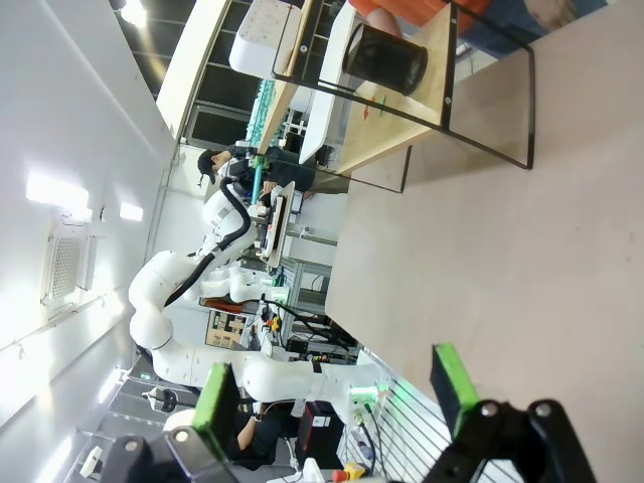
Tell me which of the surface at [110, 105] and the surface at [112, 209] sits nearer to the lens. The surface at [110, 105]
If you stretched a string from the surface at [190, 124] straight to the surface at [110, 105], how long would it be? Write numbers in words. Two hundred twenty centimetres
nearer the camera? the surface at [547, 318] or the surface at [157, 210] The surface at [547, 318]
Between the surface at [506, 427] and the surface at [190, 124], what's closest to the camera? The surface at [506, 427]
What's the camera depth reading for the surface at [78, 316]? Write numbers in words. Two hundred eighty-two centimetres
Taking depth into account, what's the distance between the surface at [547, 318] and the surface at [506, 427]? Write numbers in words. Thirty-five centimetres
